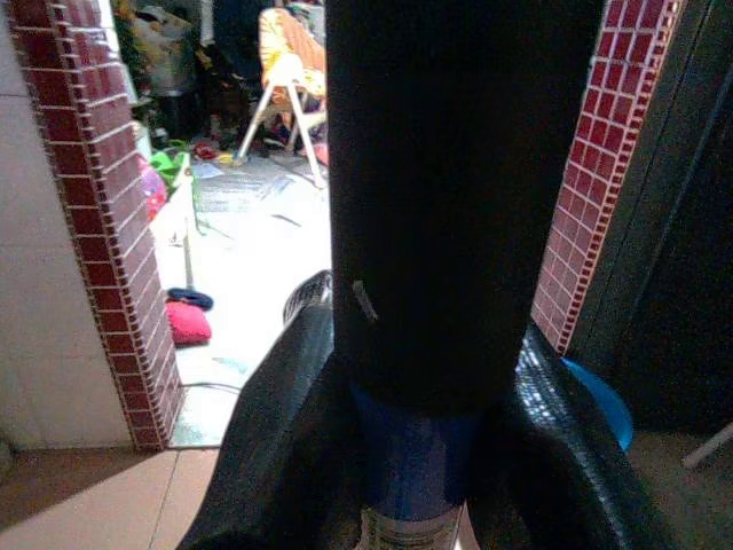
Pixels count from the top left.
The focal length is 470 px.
- Compute the depth of pixel x=109, y=119 in camera coordinates.
(a) 75.9 cm
(b) 20.8 cm
(c) 39.7 cm
(d) 10.9 cm
- a
- What's the 3D distance pixel x=37, y=182 to the blue handle located at x=412, y=458?
(a) 363.5 cm
(b) 175.7 cm
(c) 84.9 cm
- c
- Tell me the distance from the viewpoint to pixel x=182, y=374.
(a) 72.8 cm
(b) 123.2 cm
- b
- Tell me the distance between pixel x=182, y=374 and pixel x=65, y=259.
(a) 317.3 cm
(b) 175.0 cm
(c) 53.2 cm
(d) 96.5 cm
- c
- What's the camera depth reading for the blue handle located at x=412, y=458?
(a) 3.4 cm
(b) 22.1 cm
(c) 6.3 cm
(d) 11.8 cm
- c
- What is the true 3D distance from pixel x=593, y=213 to pixel x=69, y=493?
(a) 16.6 cm
(b) 31.8 cm
(c) 60.9 cm
(d) 116.5 cm
- d
- Estimate how far from the lens pixel x=69, y=493 is.
(a) 305.1 cm
(b) 552.9 cm
(c) 168.4 cm
(d) 92.9 cm
- d
- What is the distance between the camera and pixel x=724, y=437?
(a) 97.2 cm
(b) 142.5 cm
- a
